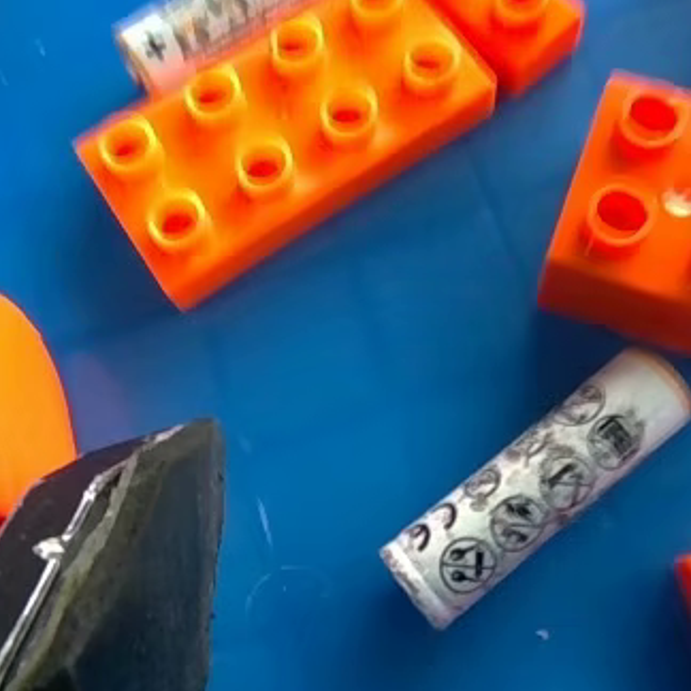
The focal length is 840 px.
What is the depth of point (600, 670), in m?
0.120
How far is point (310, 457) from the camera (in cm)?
13.1
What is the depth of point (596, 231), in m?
0.115
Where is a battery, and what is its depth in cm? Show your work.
Pixel: (536, 485)
Edge pixels: (407, 594), (675, 370)
Span in pixels = √((675 - 407)² + (594 - 370)²) = 349 px
True span ≈ 5.1 cm
Distance from the camera = focal length × true span / span in pixels = 840 × 5.1 / 349 = 12.3 cm
